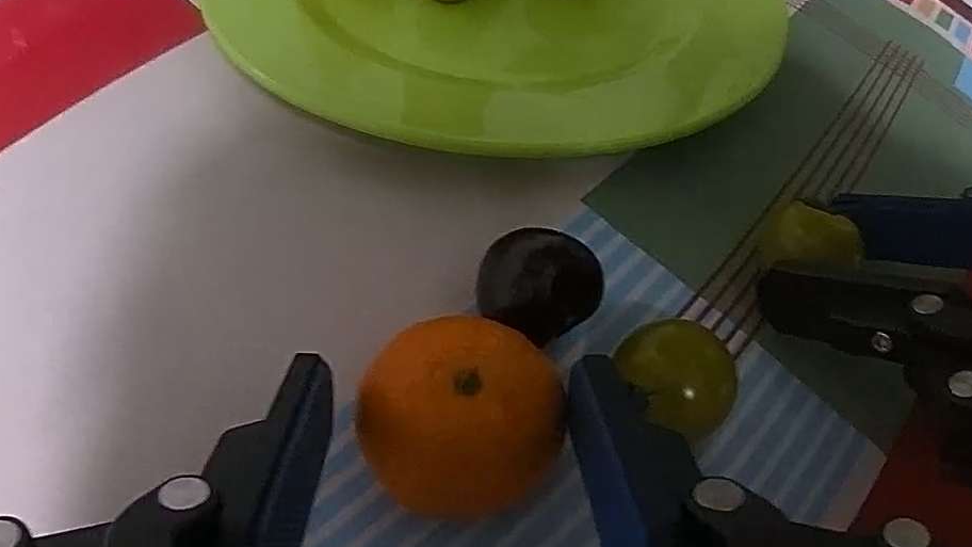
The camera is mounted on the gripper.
Query: Which one is more in the foreground, the green plate or the large round orange @ (x=459, y=402)? Use a full sentence.
Result: Between the green plate and the large round orange @ (x=459, y=402), the lens is nearest to the large round orange.
Query: Estimate the large round orange @ (x=459, y=402)'s real width, not how big it looks in the image. Use a full sentence.
Result: A grasp on the large round orange @ (x=459, y=402) requires a jaw opening of about 37 mm.
